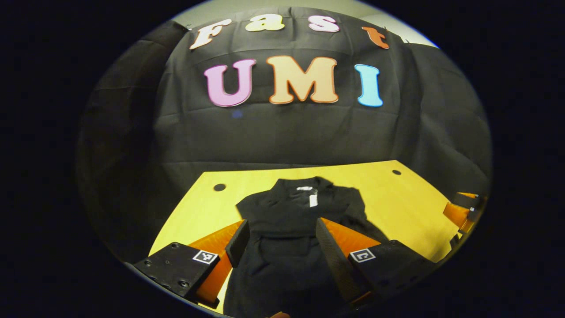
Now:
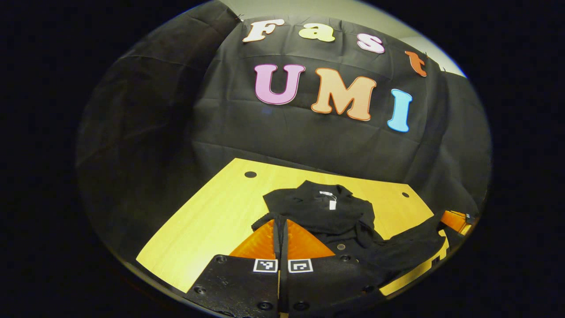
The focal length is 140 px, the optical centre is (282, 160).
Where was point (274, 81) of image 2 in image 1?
[226, 82]
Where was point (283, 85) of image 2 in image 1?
[236, 84]
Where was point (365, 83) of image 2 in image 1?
[323, 63]
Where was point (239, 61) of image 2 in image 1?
[189, 70]
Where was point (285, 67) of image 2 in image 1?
[234, 64]
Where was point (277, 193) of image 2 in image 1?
[250, 199]
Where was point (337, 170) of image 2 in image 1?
[315, 161]
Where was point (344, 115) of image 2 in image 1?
[309, 101]
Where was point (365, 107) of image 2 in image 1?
[330, 88]
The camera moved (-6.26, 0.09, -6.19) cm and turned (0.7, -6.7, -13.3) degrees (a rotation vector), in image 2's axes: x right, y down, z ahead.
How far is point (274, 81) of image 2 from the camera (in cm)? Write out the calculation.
Same point in image 1: (226, 82)
Lens distortion: too large to triangulate
Estimated depth: about 65.6 cm
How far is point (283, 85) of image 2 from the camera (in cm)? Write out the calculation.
Same point in image 1: (236, 84)
Lens distortion: too large to triangulate
Estimated depth: about 65.8 cm
